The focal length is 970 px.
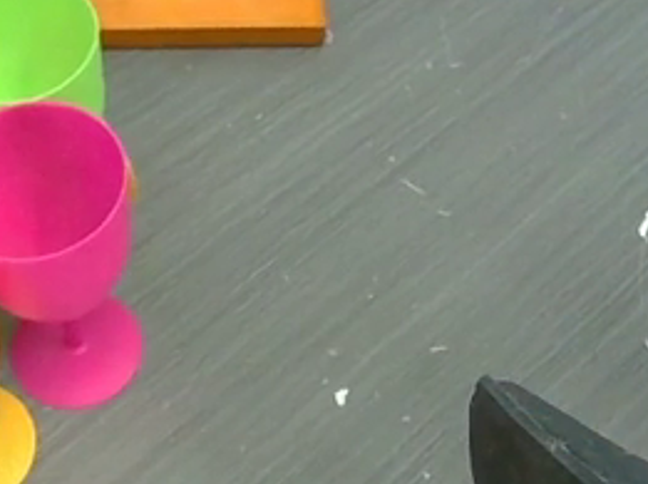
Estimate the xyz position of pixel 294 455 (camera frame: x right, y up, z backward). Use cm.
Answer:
(-1.7, -11.6, -52.4)

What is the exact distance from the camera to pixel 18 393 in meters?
0.526

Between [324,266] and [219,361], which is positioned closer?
[219,361]

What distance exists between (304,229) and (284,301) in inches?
2.06

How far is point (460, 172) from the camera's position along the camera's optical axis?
636 millimetres

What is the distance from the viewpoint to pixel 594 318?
23.10 inches

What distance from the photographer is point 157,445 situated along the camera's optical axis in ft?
1.701

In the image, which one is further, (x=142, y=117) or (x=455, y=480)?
(x=142, y=117)

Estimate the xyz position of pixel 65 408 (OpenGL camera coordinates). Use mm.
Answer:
(-143, -92, -524)

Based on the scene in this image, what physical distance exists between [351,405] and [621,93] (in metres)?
0.304

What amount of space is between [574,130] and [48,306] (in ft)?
1.271

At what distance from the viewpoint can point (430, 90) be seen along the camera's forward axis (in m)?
0.670

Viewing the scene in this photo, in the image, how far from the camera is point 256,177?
62.0cm

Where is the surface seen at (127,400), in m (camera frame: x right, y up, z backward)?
(-0.109, -0.088, -0.531)

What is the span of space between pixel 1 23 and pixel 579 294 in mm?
363

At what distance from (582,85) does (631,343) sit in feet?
0.644

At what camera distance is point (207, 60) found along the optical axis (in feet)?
2.195

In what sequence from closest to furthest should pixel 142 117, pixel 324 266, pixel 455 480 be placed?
1. pixel 455 480
2. pixel 324 266
3. pixel 142 117

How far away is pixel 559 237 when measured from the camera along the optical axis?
61.5cm

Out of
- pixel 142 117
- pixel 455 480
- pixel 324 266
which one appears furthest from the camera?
pixel 142 117

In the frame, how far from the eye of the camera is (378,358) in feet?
1.834

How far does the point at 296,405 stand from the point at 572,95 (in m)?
0.299

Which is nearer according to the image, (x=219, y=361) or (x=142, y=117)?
(x=219, y=361)
